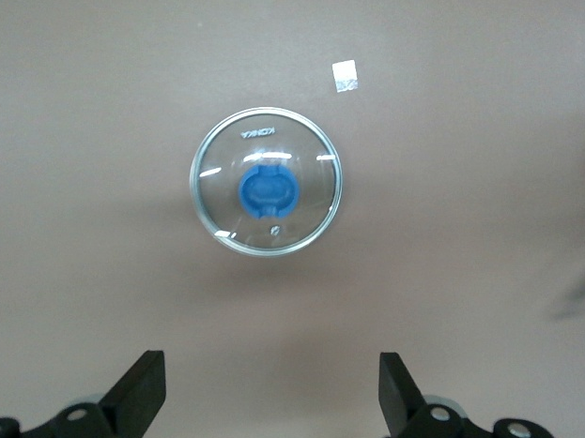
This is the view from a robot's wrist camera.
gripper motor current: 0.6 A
Camera distance of the small white tag at 345,77?

~399 millimetres

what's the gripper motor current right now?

0.6 A

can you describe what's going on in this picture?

a round, clear lid with a blue knob lies on a plain greyish-beige surface, with a small whitish tag near it. two black gripper fingers poke in from the bottom edge. there's also a dark blurry patch off to the right.

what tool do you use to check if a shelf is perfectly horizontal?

a spirit level

How far is the lid at 269,191 located from the small white tag at 345,77?

~151 millimetres

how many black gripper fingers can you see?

two

Using depth, how far is pixel 407,271 from pixel 233,402?

~298 millimetres

Quick one: pixel 172,363 or the lid at 269,191, which is farther out from the camera?

pixel 172,363

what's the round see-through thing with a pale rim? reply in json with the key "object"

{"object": "lid"}

